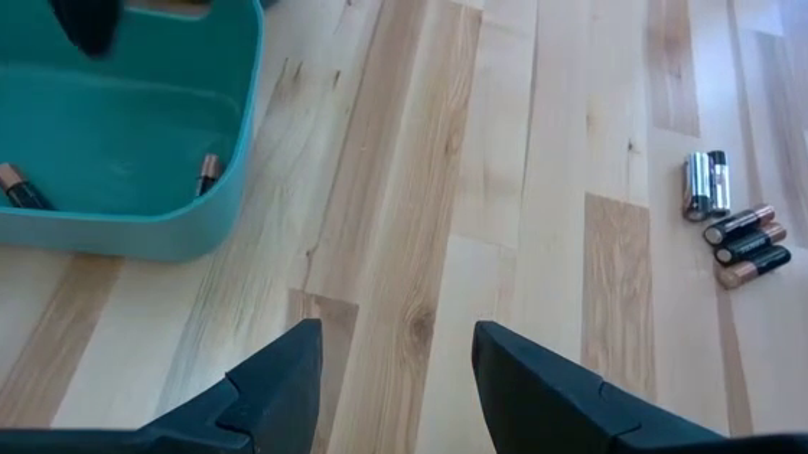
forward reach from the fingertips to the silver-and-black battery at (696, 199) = 207 mm
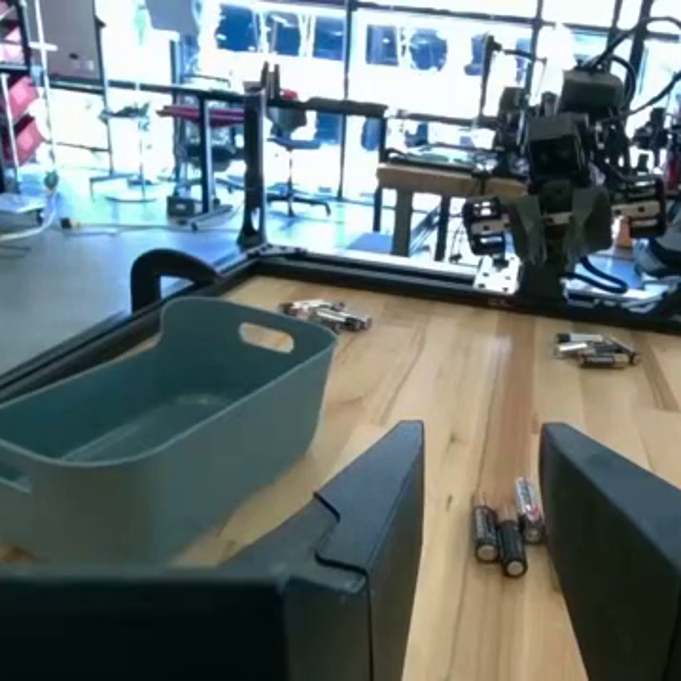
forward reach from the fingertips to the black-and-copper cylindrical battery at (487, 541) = 162 mm
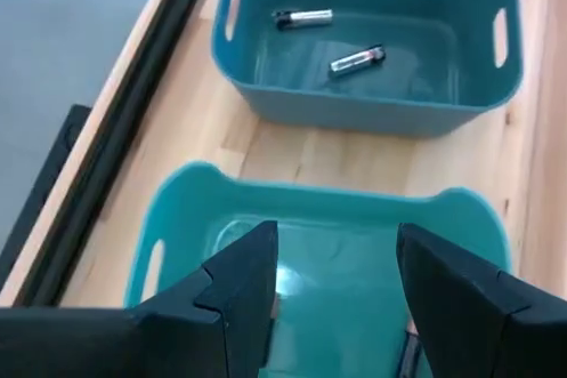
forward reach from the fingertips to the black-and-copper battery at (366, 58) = 236 mm
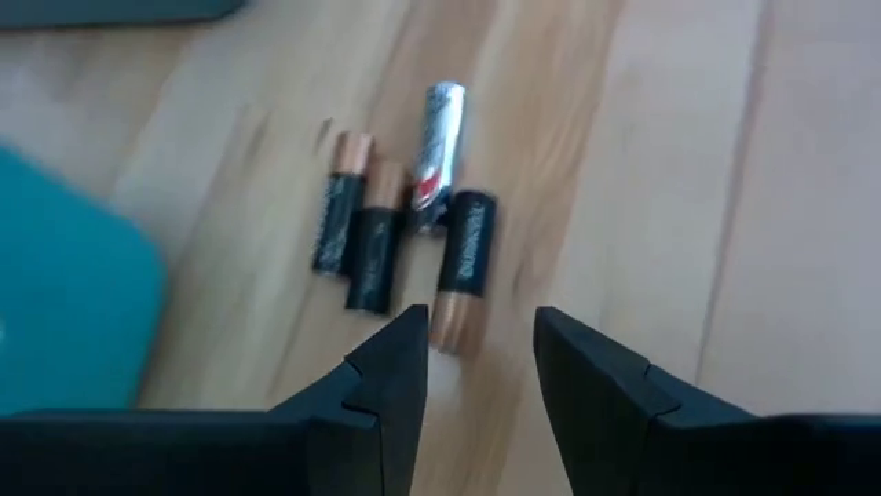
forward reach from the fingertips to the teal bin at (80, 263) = 20 mm
